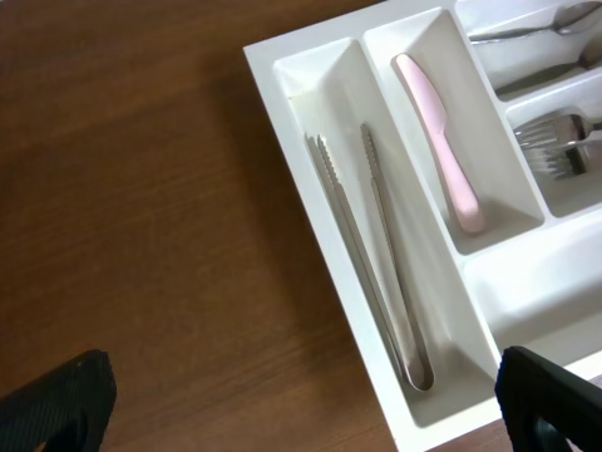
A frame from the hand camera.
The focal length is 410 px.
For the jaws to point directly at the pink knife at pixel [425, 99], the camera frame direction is up.
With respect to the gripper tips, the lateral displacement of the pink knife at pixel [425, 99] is 10.7 cm right.
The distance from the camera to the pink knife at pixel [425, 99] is 37.1 cm.
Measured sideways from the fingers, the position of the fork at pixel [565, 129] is 23.2 cm right.
